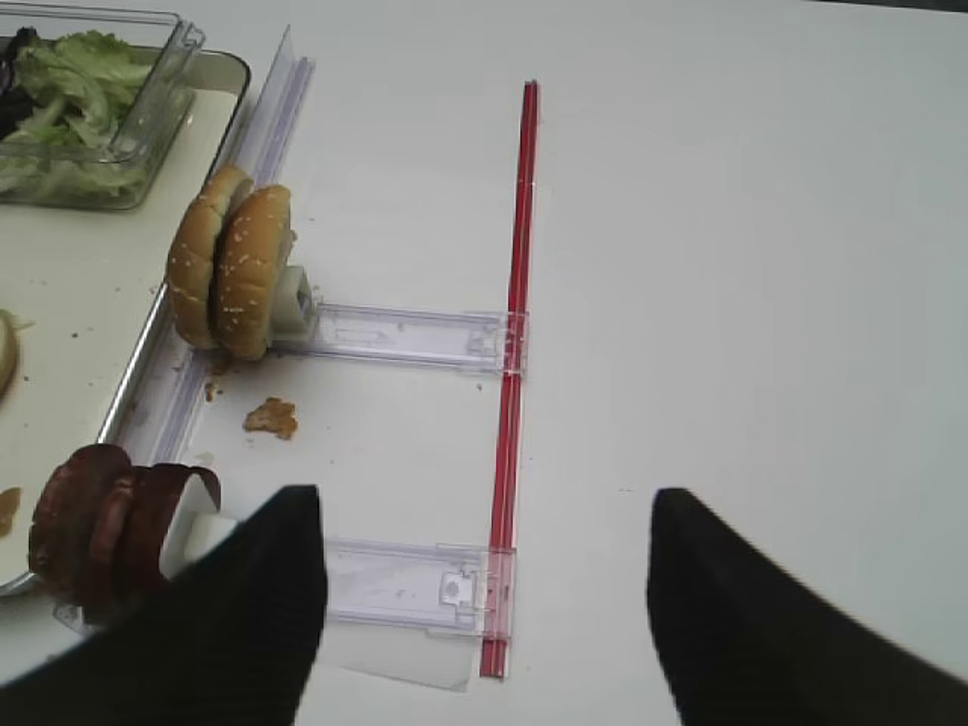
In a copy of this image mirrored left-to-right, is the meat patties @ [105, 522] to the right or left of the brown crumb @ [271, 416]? right
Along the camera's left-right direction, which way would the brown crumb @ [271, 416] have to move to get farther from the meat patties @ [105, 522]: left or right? right
